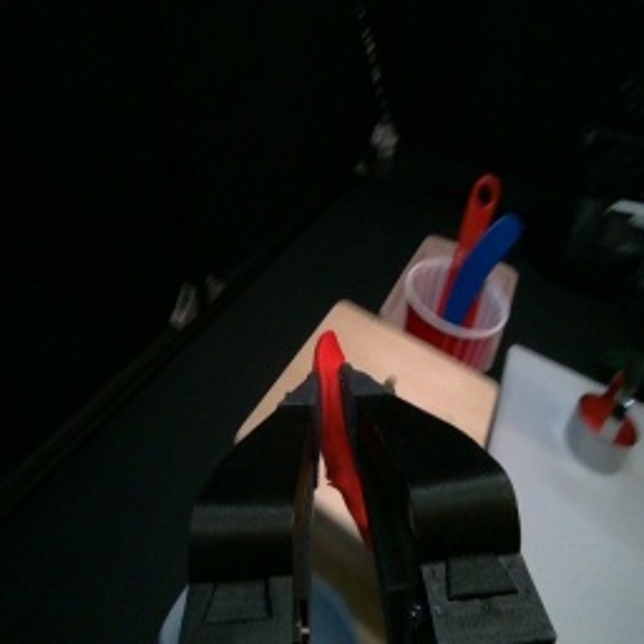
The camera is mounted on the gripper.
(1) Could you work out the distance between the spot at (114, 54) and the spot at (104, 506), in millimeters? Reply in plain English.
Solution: Measured point to point, the spot at (114, 54) and the spot at (104, 506) are 294 mm apart.
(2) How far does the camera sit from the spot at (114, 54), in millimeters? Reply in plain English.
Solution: The distance between the camera and the spot at (114, 54) comes out to 336 mm.
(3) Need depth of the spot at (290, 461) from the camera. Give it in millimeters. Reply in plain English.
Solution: Along the camera's viewing axis, the spot at (290, 461) is 85 mm out.
